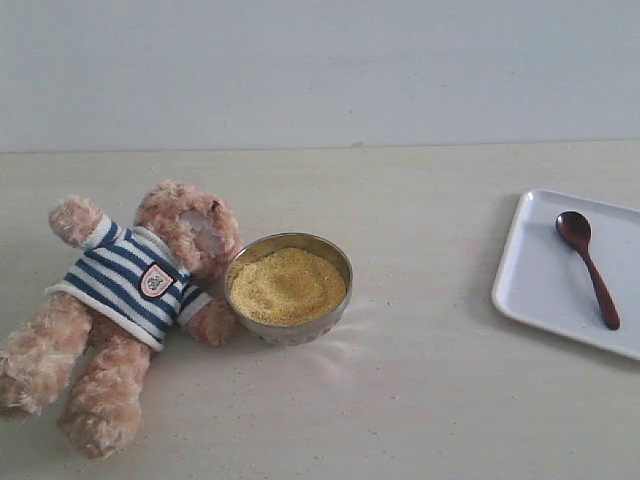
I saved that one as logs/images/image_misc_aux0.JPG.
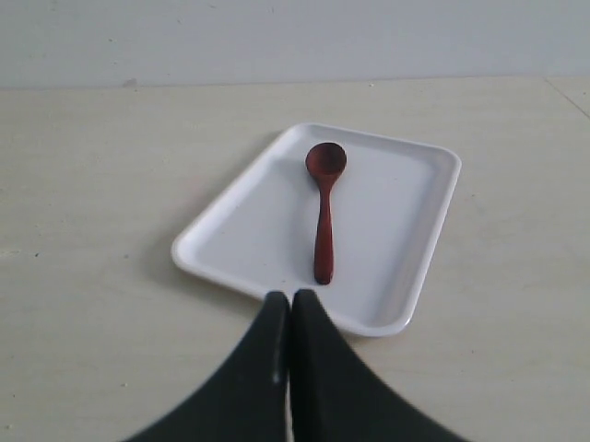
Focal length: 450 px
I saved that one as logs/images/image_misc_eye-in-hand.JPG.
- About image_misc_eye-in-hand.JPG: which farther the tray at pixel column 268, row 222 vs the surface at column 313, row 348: the tray at pixel column 268, row 222
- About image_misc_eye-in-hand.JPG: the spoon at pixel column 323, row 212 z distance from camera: 40.8 cm
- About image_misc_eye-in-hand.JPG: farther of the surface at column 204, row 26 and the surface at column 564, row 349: the surface at column 204, row 26
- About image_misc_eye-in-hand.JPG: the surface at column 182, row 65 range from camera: 64.4 cm
